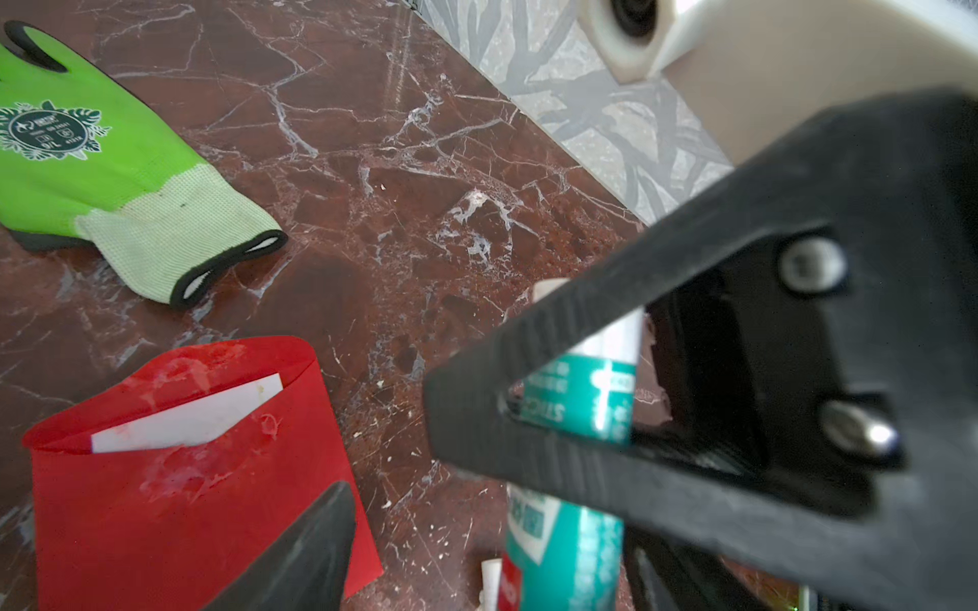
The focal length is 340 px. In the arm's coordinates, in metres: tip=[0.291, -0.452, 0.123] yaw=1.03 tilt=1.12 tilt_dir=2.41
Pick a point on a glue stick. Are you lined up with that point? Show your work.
Glue stick: at (581, 402)
Where the gripper would land if lowered straight down: (486, 497)
Error right in the picture ~ 0.000 m
Error up in the picture ~ 0.008 m
Picture right, in the arm's axes = (cos(yaw), sin(yaw)) = (cos(1.03), sin(1.03)) = (0.515, 0.857)
Picture up, in the arm's axes = (-sin(yaw), cos(yaw)) = (-0.857, 0.515)
Move = error right * picture right + error up * picture up = 0.000 * (0.515, 0.857) + 0.008 * (-0.857, 0.515) = (-0.007, 0.004) m
Target = tip + move = (0.291, -0.452) + (-0.007, 0.004) = (0.284, -0.448) m
Distance to move = sqrt((-0.007)**2 + 0.004**2) = 0.008 m
Lined up (within 0.02 m)? 0.008 < 0.02, so yes
